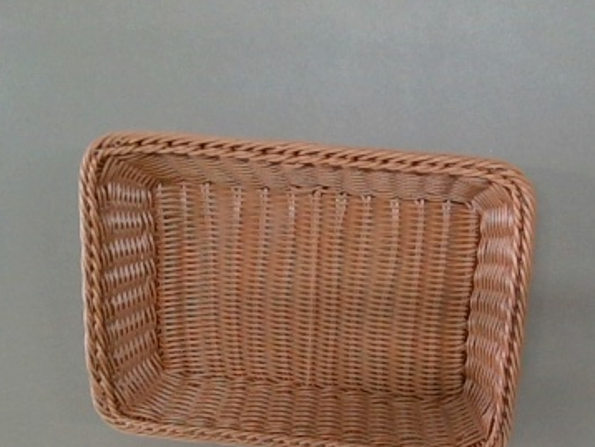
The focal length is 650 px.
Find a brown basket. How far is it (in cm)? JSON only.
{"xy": [299, 296], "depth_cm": 55.4}
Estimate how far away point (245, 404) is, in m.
0.548
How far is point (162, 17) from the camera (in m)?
0.506
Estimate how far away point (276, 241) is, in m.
0.543
